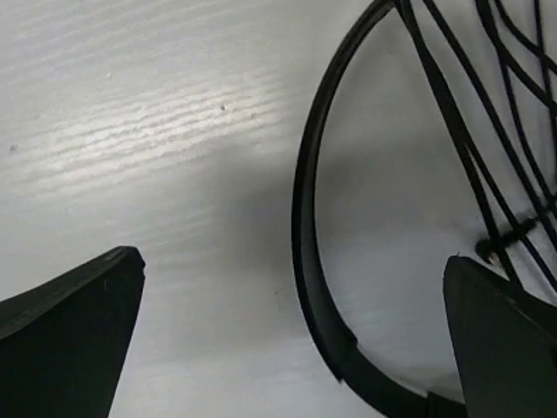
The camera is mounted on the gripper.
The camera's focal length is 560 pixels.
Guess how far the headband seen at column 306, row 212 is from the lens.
0.197m
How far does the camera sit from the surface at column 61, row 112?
0.202m
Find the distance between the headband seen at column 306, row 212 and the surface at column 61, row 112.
0.094m
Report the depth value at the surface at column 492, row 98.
0.191m
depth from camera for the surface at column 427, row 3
0.186m
